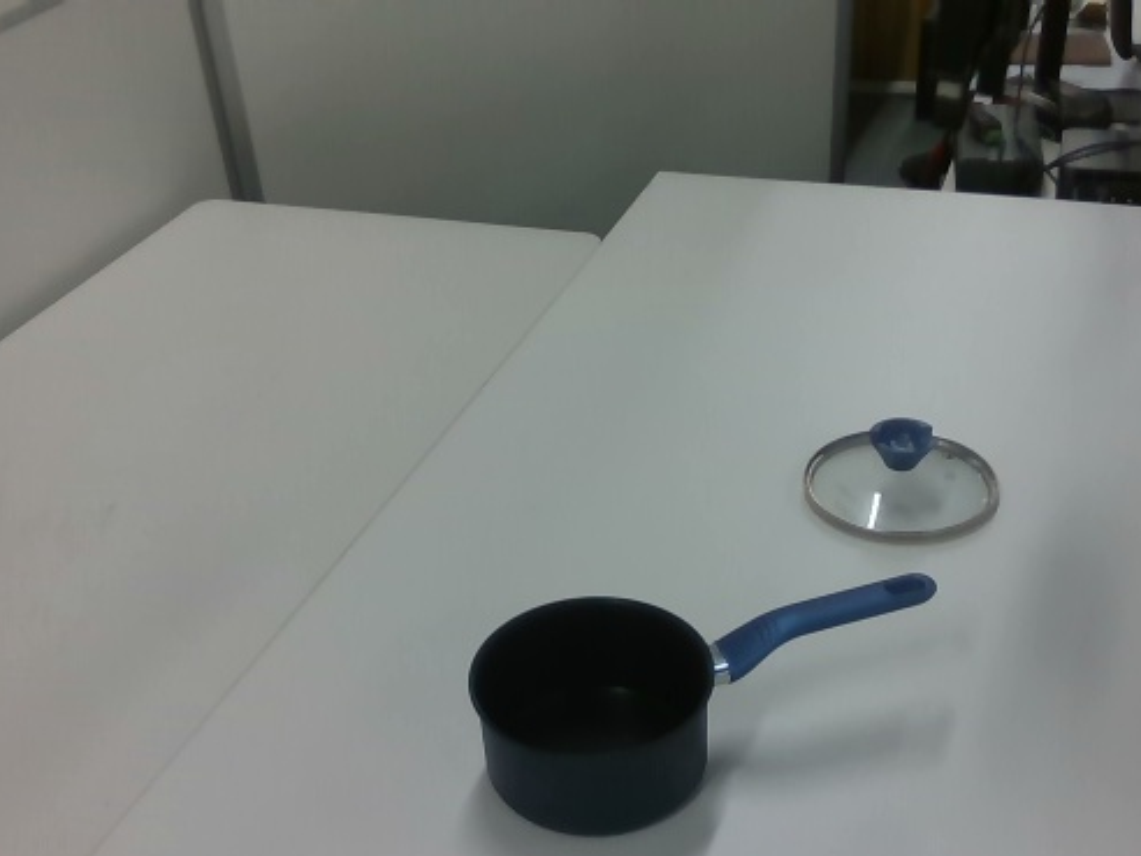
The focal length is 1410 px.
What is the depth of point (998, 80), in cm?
109.4
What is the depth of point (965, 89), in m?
1.018
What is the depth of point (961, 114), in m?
1.029
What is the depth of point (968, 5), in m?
0.970
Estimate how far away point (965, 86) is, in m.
1.017
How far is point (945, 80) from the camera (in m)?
1.014
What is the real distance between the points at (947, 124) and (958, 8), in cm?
8.6
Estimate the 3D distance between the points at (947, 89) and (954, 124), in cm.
2.6
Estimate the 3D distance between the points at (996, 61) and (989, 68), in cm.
0.7
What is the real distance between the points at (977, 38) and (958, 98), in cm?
4.2
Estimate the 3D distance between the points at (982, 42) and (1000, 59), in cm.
9.2
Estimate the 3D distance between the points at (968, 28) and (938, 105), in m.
0.064
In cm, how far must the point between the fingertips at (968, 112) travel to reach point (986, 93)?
4.4
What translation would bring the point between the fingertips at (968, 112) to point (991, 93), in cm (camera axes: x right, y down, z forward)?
2.6, -2.3, 2.8
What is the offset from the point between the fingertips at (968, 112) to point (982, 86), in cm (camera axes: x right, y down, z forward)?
1.9, -2.9, 2.9
